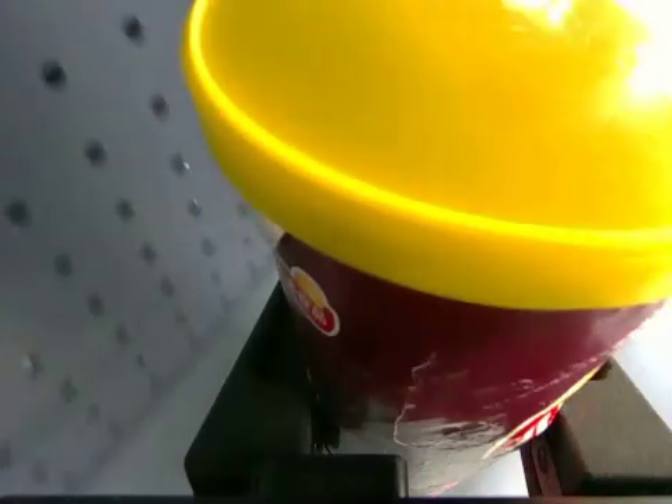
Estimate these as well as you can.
<question>How far off is the point at (11, 311) from whoever took this picture? Measure in centimetres. No need to be exact. Spell it out.</question>
<answer>Fifteen centimetres.</answer>
<question>what depth is the point at (69, 294) at
Measure in centimetres. No need to be exact. Spell it out.</question>
<answer>Sixteen centimetres.</answer>
<question>Guess how far the point at (23, 143) is from the lens. Measure in centimetres. No need to be exact. Spell it out.</question>
<answer>Thirteen centimetres.</answer>
<question>How far into the scene is the point at (132, 280), counting from the camera? Measure in centimetres. No need to be exact. Spell it out.</question>
<answer>Nineteen centimetres.</answer>
<question>Work out how far the point at (76, 227) is from the camera's viewpoint. Measure in centimetres. No need to be exact. Spell it out.</question>
<answer>Fifteen centimetres.</answer>
<question>What is the Euclidean distance between the point at (48, 34) and the point at (88, 234)? Measure in centimetres. No need to be exact. Spell it out.</question>
<answer>Six centimetres.</answer>
